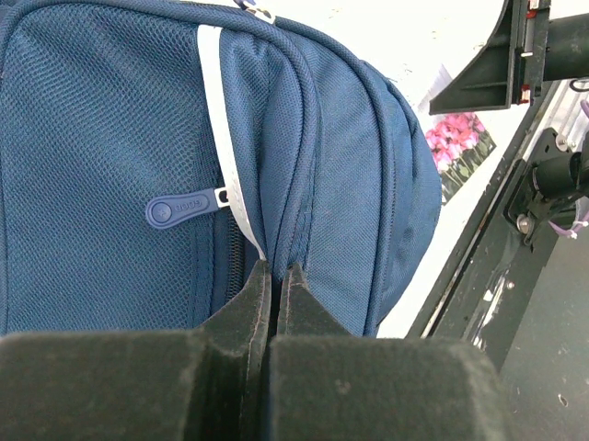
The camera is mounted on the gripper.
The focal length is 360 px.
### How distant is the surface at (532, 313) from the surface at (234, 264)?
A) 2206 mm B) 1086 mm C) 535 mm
C

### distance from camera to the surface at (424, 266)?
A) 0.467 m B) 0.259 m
A

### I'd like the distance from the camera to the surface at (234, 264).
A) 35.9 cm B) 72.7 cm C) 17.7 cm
C

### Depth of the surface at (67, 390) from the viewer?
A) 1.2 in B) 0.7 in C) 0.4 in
A

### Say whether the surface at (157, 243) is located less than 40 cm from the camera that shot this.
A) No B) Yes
B

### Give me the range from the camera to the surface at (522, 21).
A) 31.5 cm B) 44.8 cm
A

